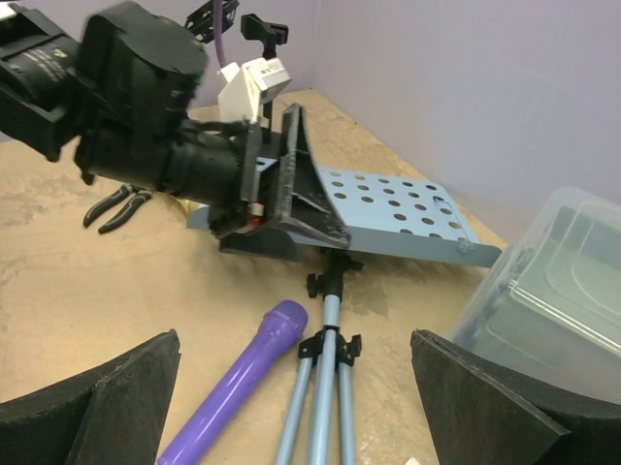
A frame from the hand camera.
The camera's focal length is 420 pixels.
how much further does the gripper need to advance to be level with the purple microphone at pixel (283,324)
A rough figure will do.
20 cm from the fingertips.
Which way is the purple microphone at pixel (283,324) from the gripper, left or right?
Hmm, left.
